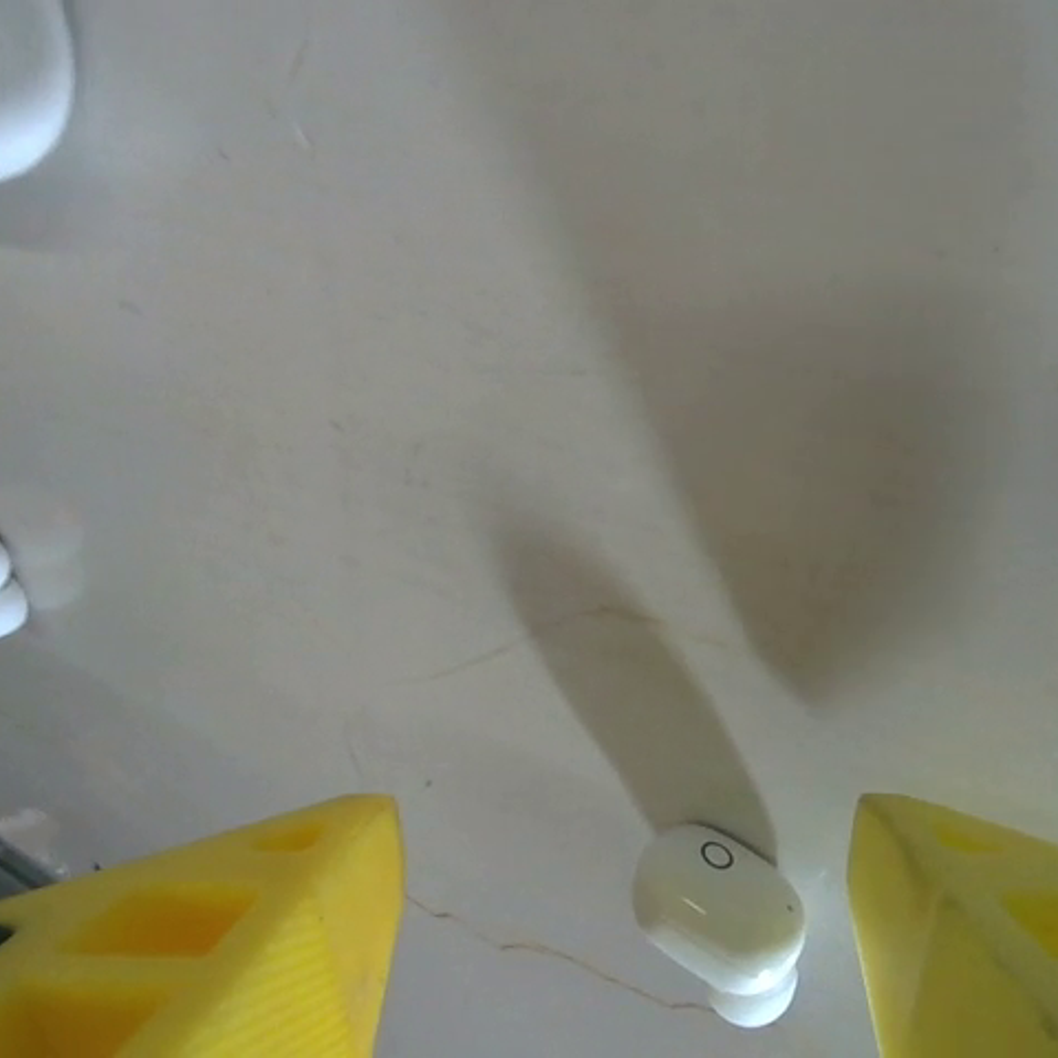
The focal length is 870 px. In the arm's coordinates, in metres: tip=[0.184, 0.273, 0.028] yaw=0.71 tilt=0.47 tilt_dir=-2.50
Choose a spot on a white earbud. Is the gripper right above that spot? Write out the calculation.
White earbud: at (719, 904)
Where the gripper would land: (688, 750)
Gap right in the image: about 0.008 m
Gap up in the image: about -0.016 m
Image right, in the arm's axes = (cos(yaw), sin(yaw)) = (cos(0.71), sin(0.71)) = (0.758, 0.652)
Image up, in the arm's axes = (-sin(yaw), cos(yaw)) = (-0.652, 0.758)
Move = gap right * image right + gap up * image up = 0.008 * (0.758, 0.652) + (-0.016) * (-0.652, 0.758) = (0.016, -0.007) m
New position = tip + move = (0.184, 0.273) + (0.016, -0.007) = (0.200, 0.266) m
Distance to move = sqrt(0.016^2 + (-0.007)^2) = 0.017 m
Lined up (within 0.02 m)? 0.017 < 0.02, so yes
